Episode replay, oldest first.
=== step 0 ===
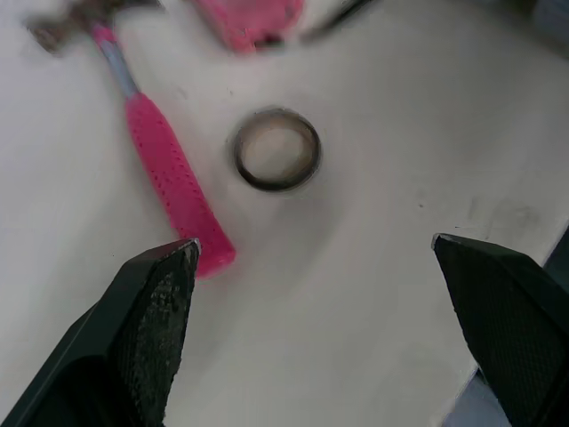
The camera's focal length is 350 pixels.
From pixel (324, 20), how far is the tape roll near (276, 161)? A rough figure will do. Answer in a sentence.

Between pixel (324, 20) and the tape roll near (276, 161), the distance is 81 mm.

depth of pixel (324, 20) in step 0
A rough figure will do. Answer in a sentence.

Looking through the camera, pixel (324, 20) in step 0 is about 182 mm away.

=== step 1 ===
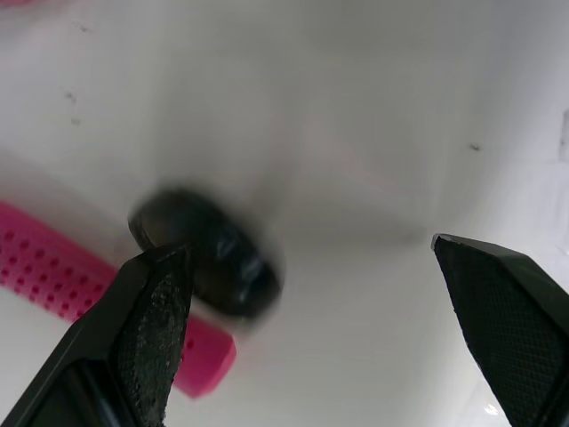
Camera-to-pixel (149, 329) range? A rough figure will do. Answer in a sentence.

From the viewpoint of this photo, pixel (149, 329) is 68 mm away.

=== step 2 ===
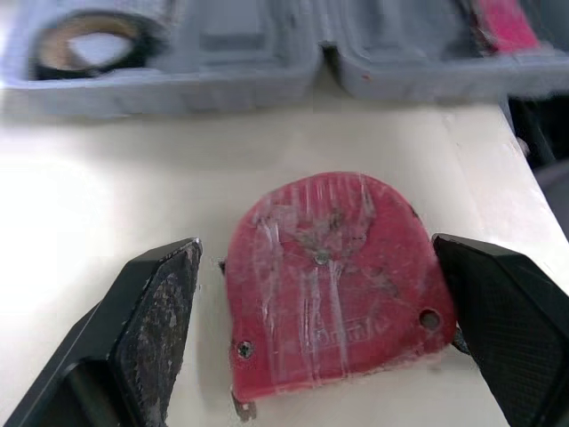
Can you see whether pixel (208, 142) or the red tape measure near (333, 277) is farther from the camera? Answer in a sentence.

In terms of distance to the camera, between pixel (208, 142) and the red tape measure near (333, 277) the larger belongs to pixel (208, 142).

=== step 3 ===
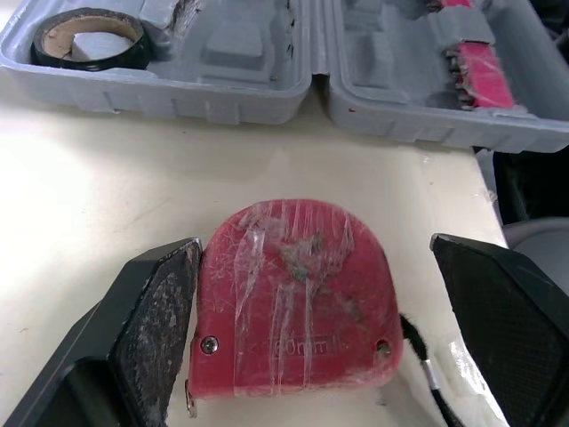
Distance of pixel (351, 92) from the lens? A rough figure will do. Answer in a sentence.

From where the picture was taken, pixel (351, 92) is about 130 mm away.

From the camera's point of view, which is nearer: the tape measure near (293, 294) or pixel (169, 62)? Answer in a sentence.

From the camera's viewpoint, the closer of the tape measure near (293, 294) and pixel (169, 62) is the tape measure near (293, 294).

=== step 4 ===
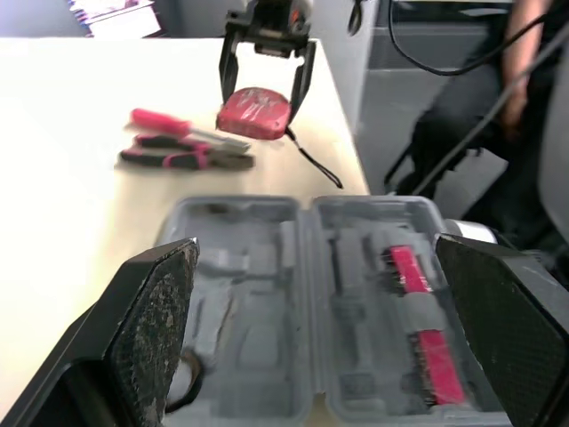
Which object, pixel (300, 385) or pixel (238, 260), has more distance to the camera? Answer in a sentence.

Comparing how far pixel (300, 385) and pixel (238, 260) are from the camera, the farther is pixel (238, 260).

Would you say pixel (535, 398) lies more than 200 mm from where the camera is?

No.

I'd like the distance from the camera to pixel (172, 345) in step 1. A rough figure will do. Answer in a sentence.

The estimated depth of pixel (172, 345) in step 1 from the camera is 81 mm.

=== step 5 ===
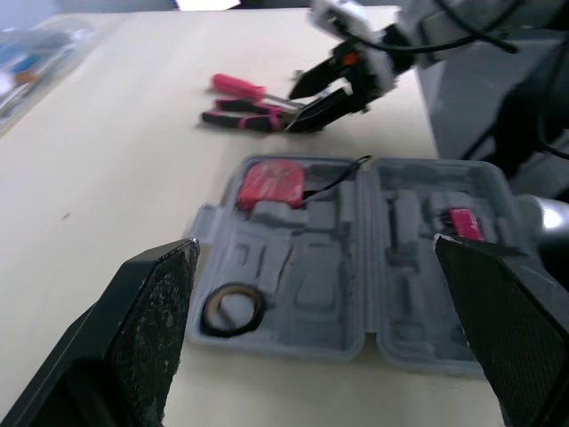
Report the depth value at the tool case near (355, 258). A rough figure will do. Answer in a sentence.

From where the picture was taken, the tool case near (355, 258) is about 256 mm away.

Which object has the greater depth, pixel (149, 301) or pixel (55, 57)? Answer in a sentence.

Ranking pixel (149, 301) and pixel (55, 57) by depth, the farther comes out as pixel (55, 57).

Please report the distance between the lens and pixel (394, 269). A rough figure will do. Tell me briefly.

The image puts pixel (394, 269) at a depth of 258 mm.

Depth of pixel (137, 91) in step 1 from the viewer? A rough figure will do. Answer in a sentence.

Judging by eye, pixel (137, 91) in step 1 is 91 mm from the camera.

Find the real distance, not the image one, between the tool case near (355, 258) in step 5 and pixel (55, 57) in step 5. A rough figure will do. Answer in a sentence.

The Euclidean distance from the tool case near (355, 258) in step 5 to pixel (55, 57) in step 5 measures 569 mm.

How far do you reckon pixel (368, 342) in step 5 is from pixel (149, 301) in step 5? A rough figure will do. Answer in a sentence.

Pixel (368, 342) in step 5 and pixel (149, 301) in step 5 sit about 192 mm from each other.

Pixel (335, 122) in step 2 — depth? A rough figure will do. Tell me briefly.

Pixel (335, 122) in step 2 sits 133 mm from the camera.

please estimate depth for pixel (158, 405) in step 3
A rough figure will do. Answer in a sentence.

Along the camera's viewing axis, pixel (158, 405) in step 3 is 69 mm out.

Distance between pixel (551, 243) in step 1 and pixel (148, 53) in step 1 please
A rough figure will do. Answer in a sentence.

The distance from pixel (551, 243) in step 1 to pixel (148, 53) in step 1 is 125 mm.

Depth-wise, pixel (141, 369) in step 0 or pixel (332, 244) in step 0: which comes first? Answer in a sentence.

When pixel (141, 369) in step 0 and pixel (332, 244) in step 0 are compared by distance to the camera, the closer is pixel (141, 369) in step 0.

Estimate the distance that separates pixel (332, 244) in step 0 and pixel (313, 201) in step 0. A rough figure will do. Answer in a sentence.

Pixel (313, 201) in step 0 lies at a distance from pixel (332, 244) in step 0 of about 22 mm.

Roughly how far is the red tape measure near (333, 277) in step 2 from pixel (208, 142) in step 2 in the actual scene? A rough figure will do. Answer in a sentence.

Measured in 3D, the distance from the red tape measure near (333, 277) in step 2 to pixel (208, 142) in step 2 is 69 mm.

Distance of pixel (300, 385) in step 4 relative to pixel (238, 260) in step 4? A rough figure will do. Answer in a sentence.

Measured point to point, pixel (238, 260) in step 4 and pixel (300, 385) in step 4 are 108 mm apart.

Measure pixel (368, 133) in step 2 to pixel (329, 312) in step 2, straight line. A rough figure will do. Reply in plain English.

Straight-line distance, pixel (368, 133) in step 2 to pixel (329, 312) in step 2: 76 mm.

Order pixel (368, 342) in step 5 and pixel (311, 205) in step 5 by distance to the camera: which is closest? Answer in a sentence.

Looking at pixel (368, 342) in step 5 and pixel (311, 205) in step 5, the camera sits closer to pixel (368, 342) in step 5.

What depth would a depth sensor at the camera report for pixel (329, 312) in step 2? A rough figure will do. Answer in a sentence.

The range from the camera to pixel (329, 312) in step 2 is 83 mm.

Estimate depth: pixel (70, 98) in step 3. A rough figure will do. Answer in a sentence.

In camera coordinates, pixel (70, 98) in step 3 has a depth of 126 mm.

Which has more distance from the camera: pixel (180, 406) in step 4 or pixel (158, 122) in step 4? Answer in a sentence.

In terms of distance to the camera, between pixel (158, 122) in step 4 and pixel (180, 406) in step 4 the larger belongs to pixel (158, 122) in step 4.

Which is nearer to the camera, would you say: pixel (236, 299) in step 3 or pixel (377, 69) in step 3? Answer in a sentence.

Looking at pixel (236, 299) in step 3 and pixel (377, 69) in step 3, what sits nearer the lens is pixel (236, 299) in step 3.

